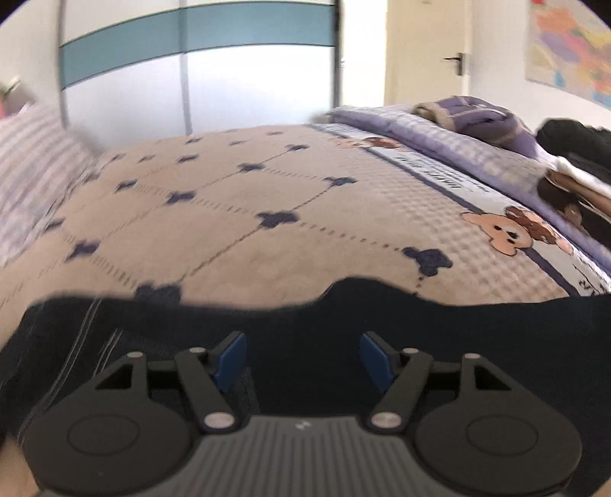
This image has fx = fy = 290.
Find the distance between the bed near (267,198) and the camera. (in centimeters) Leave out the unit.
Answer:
47.3
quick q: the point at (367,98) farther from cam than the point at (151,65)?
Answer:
Yes.
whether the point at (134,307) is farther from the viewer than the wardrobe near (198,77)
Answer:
No.
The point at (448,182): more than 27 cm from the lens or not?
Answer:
Yes.
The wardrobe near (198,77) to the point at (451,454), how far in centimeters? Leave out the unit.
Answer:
171.2
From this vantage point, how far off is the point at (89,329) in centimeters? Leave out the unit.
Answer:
18.2
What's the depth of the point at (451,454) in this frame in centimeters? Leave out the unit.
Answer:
4.2
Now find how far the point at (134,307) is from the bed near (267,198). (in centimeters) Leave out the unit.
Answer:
31.8
